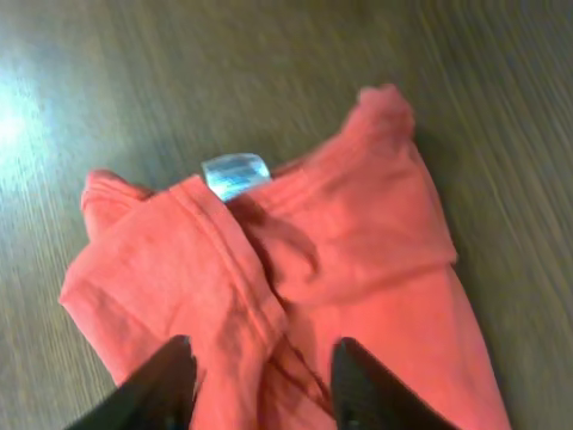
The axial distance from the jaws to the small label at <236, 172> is 12 cm.
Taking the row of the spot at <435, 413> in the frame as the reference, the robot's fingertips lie above it.
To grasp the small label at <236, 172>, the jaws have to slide left.
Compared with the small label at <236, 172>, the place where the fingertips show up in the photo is lower.
